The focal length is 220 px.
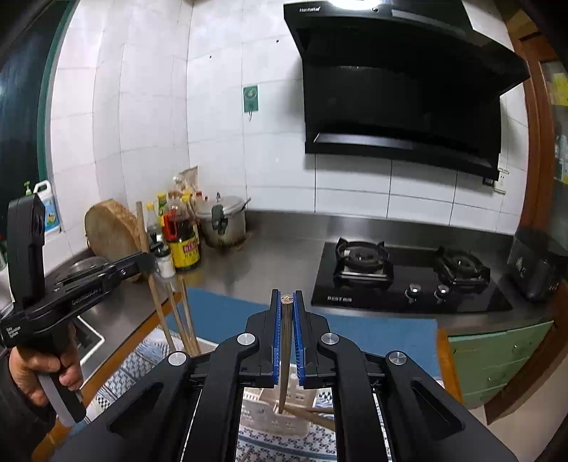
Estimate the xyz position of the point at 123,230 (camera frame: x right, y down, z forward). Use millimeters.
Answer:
(-515, -9, 572)

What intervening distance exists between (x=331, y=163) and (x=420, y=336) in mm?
727

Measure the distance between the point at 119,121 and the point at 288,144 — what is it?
713 millimetres

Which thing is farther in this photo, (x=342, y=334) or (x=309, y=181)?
(x=309, y=181)

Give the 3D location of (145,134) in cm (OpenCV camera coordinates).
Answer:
(-57.9, -41.3, 73.1)

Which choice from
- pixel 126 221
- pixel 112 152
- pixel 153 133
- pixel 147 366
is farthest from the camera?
pixel 153 133

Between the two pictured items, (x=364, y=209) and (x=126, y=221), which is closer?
(x=126, y=221)

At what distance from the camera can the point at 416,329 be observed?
39.8 centimetres

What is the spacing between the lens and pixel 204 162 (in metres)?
1.03

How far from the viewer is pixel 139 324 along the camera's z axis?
0.48m

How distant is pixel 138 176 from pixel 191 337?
0.75 meters

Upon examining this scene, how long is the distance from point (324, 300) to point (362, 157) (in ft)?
1.95

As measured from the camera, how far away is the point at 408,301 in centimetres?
55.8

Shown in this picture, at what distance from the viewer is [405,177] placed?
0.81 metres

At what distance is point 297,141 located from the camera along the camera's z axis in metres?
0.88

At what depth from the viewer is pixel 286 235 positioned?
3.378ft

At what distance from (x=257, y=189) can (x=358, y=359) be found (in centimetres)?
99.2

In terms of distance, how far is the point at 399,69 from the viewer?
22.77 inches

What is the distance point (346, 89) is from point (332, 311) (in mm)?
765

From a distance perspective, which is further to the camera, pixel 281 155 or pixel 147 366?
pixel 281 155

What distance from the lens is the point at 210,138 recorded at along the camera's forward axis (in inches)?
38.50

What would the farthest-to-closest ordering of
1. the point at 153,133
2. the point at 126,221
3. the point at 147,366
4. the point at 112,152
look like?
the point at 153,133
the point at 112,152
the point at 126,221
the point at 147,366

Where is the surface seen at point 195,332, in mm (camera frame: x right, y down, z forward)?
(-213, 240, 460)
